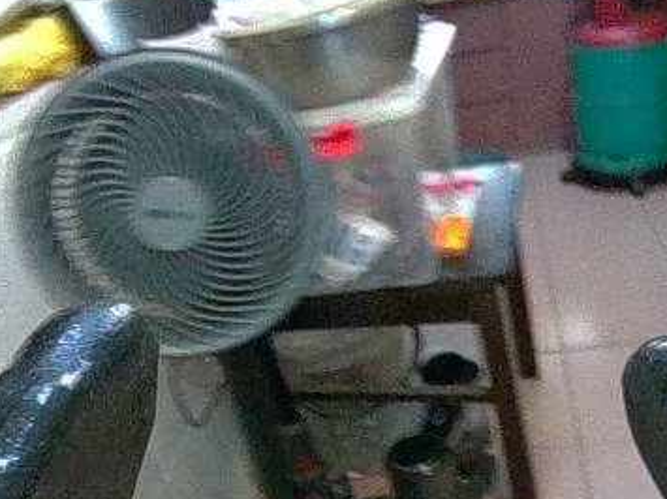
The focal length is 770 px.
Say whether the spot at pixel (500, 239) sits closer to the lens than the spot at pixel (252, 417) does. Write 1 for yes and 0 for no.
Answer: 0
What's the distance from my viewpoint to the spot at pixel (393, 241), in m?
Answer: 0.941
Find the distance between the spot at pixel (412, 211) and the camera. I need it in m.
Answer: 0.922
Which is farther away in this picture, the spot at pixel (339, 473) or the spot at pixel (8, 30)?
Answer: spot at pixel (339, 473)
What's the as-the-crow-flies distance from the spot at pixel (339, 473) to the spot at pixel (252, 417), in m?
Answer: 0.432
